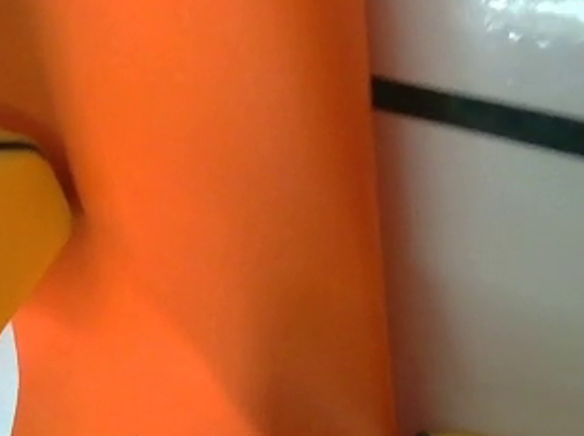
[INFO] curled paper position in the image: [205, 209]
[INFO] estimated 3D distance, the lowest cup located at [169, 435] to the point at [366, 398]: no lowest cup visible
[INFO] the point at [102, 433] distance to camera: 0.132 metres
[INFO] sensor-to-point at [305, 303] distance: 0.092 metres
